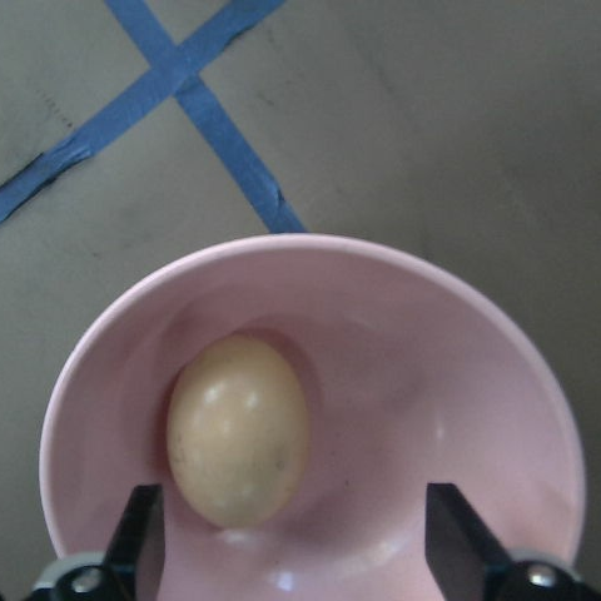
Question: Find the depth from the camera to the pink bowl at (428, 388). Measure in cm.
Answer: 17.4 cm.

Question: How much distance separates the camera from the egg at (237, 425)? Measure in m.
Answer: 0.166 m.

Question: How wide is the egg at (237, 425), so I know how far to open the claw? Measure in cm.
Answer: 4.3 cm.

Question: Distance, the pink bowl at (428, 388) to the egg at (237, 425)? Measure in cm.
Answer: 5.8 cm.

